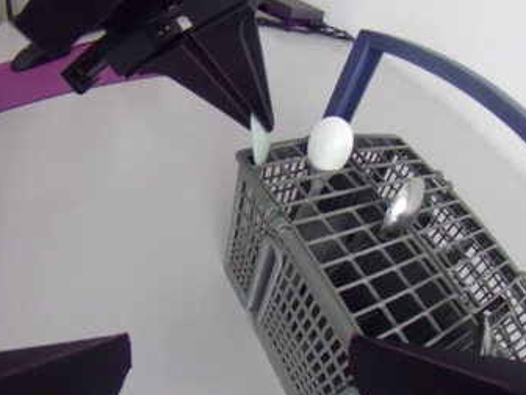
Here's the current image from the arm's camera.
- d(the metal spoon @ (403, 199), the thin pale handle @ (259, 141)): 3 in.
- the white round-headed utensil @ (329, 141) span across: 1 in.
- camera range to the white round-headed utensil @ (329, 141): 8 in.
